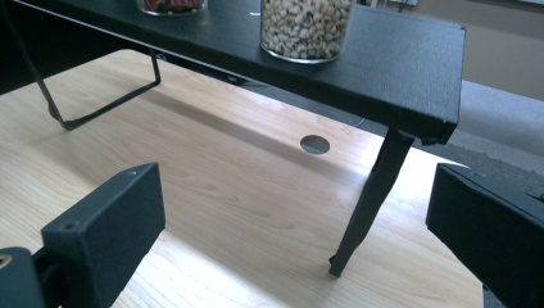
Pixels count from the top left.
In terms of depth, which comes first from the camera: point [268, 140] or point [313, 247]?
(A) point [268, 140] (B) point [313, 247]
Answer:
(B)
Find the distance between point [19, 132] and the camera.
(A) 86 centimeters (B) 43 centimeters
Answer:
(B)
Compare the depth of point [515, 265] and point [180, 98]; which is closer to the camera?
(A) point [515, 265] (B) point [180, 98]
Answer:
(A)
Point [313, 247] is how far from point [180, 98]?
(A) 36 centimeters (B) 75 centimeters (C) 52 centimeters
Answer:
(A)
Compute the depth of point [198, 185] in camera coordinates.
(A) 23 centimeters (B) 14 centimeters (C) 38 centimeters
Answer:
(C)
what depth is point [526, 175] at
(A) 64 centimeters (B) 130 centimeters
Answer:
(B)
